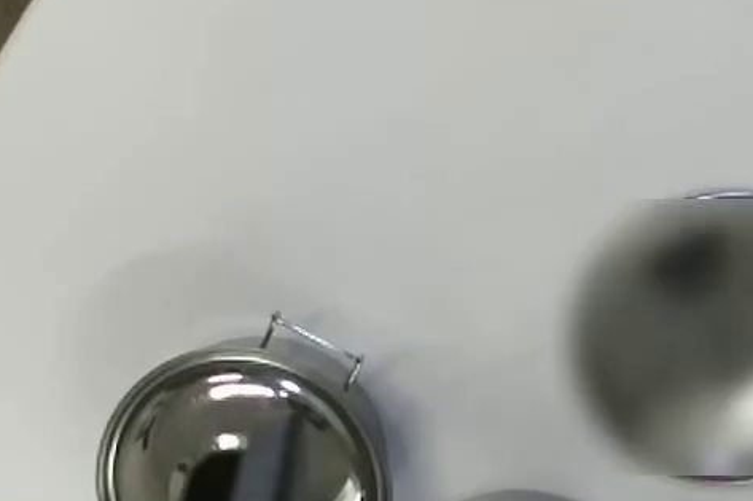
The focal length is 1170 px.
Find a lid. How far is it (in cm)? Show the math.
Location: (734, 341)
Endpoints: (728, 190), (728, 482)
Apparent span = 482 - 190 = 292 px
Actual span ~ 10.0 cm
Depth = focal length * actual span / apparent span = 1170 * 10.0 / 292 = 40.1 cm
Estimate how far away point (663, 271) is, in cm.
38.8
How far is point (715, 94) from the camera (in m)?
0.373
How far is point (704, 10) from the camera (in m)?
0.367
